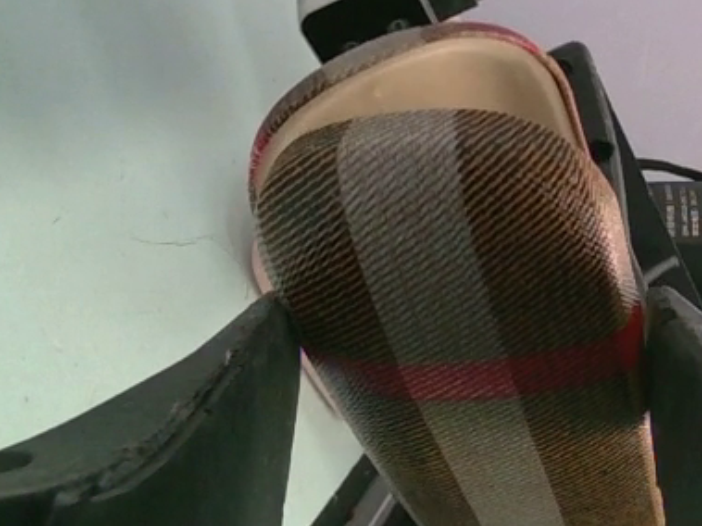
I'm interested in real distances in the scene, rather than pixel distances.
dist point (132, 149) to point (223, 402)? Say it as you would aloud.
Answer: Fourteen inches.
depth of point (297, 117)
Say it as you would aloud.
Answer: Five inches.
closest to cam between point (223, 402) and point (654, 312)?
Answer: Point (223, 402).
